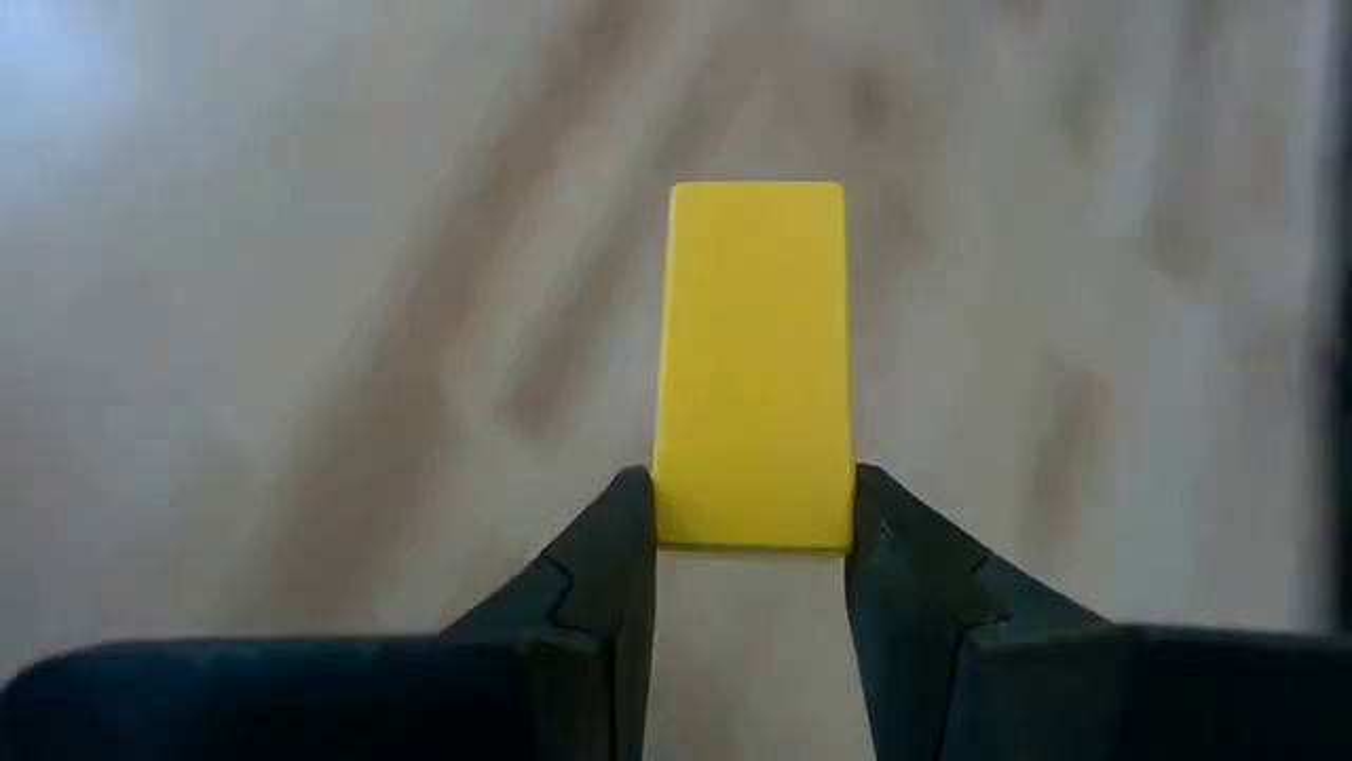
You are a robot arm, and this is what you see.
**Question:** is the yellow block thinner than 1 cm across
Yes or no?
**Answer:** no

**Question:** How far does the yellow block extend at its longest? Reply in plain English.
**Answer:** 5.6 cm, roughly.

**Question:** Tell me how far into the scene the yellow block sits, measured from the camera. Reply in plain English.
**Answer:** Roughly 9.7 cm from the viewpoint.

